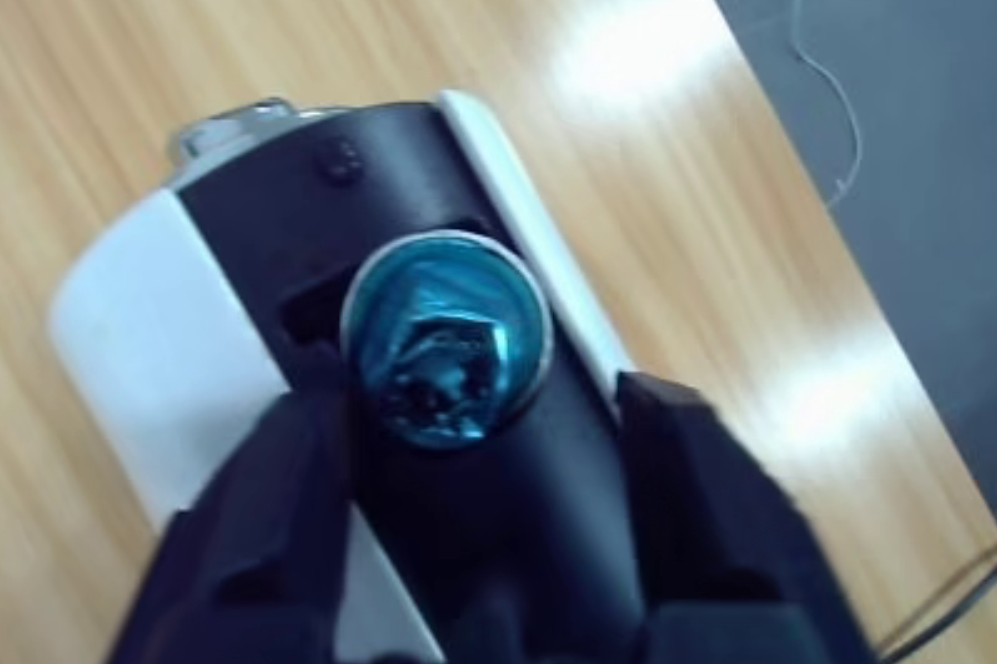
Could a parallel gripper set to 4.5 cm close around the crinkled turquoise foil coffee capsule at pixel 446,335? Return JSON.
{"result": true}

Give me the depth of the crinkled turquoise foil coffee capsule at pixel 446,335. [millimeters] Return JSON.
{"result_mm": 120}

